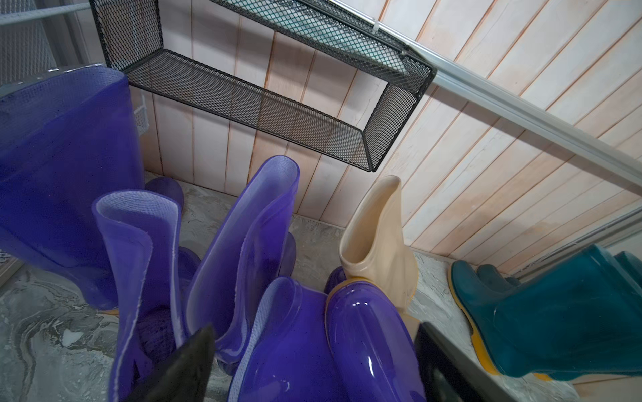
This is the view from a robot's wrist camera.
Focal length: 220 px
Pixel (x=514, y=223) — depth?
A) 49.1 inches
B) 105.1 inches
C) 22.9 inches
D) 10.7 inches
C
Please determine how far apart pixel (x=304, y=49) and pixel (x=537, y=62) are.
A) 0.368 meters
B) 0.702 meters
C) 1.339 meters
A
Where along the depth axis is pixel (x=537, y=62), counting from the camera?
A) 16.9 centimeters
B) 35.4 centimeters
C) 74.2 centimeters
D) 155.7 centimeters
B
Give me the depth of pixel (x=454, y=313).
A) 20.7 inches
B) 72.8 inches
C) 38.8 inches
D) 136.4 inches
A
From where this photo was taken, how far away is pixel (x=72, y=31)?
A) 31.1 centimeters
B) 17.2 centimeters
A
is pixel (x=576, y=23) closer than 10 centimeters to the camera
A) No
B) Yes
A
